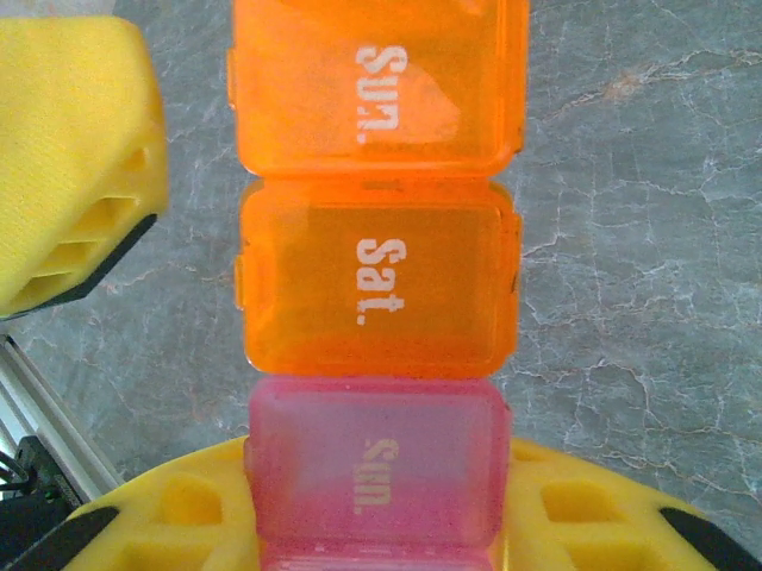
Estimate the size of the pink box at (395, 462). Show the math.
Real size ≈ 3.9 cm
Opposite edges: (245, 460), (506, 465)
Size in the image = √((506 - 245)² + (465 - 460)²) = 261 px
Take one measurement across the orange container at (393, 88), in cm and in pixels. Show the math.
Real size ≈ 4.1 cm
Opposite edges: (229, 88), (524, 88)
Size in the image = 524 - 229 = 295 px
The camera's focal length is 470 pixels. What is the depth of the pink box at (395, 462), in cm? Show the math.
Depth = focal length × real size / size in the image = 470 × 3.9 / 261 = 7.0 cm
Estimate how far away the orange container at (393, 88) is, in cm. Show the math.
Depth = focal length × real size / size in the image = 470 × 4.1 / 295 = 6.5 cm
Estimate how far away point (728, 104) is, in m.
0.186
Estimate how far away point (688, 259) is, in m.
0.185
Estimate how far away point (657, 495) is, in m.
0.067
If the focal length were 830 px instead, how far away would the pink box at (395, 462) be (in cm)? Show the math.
Depth = focal length × real size / size in the image = 830 × 3.9 / 261 = 12.4 cm
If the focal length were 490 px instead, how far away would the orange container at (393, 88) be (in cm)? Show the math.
Depth = focal length × real size / size in the image = 490 × 4.1 / 295 = 6.8 cm
